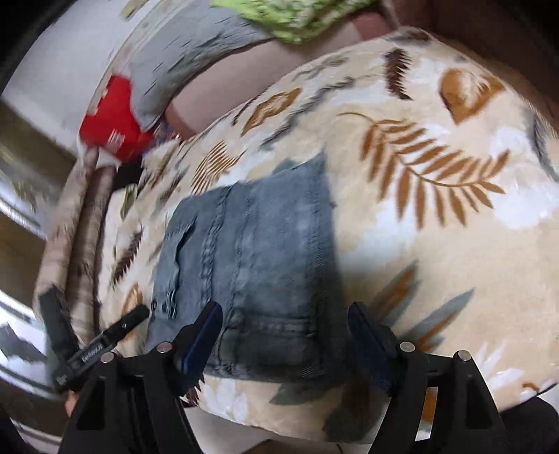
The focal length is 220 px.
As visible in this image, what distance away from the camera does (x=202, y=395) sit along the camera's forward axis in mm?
180

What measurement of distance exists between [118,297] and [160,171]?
0.42 m

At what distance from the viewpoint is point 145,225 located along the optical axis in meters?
0.47

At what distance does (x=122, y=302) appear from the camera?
1.214 ft

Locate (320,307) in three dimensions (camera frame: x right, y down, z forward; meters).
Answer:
(0.025, 0.041, 0.139)

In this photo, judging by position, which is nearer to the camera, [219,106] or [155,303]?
[155,303]

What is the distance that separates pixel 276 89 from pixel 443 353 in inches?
22.05

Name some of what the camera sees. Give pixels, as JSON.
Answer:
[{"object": "red bag", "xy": [111, 122]}]

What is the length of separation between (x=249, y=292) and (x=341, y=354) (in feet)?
0.26

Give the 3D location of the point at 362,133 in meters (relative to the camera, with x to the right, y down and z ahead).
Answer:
(0.075, -0.107, 0.175)

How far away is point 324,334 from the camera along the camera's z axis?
0.13 m

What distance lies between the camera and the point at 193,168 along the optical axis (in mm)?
434

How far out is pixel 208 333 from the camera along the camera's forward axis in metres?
0.09

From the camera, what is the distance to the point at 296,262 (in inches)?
6.05

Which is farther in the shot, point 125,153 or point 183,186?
point 125,153

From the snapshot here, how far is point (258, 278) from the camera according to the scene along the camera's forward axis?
158mm

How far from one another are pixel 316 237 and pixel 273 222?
36 mm

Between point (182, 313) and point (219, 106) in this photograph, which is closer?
point (182, 313)
